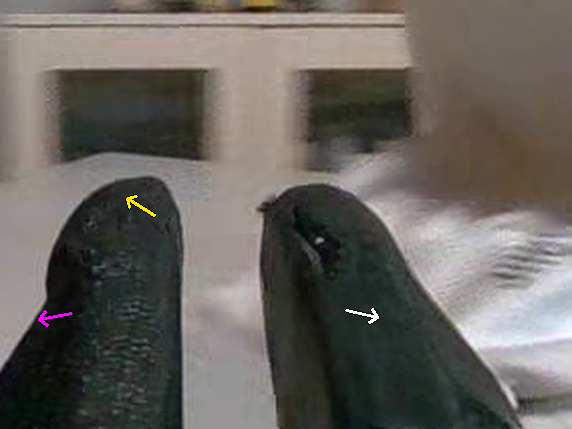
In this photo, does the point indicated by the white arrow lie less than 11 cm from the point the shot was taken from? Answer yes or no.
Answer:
Yes.
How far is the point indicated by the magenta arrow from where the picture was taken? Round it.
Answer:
Depth: 7 cm.
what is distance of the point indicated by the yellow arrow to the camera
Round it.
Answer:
The depth is 9 cm.
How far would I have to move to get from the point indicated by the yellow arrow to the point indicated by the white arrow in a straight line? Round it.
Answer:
About 3 cm, straight-line.
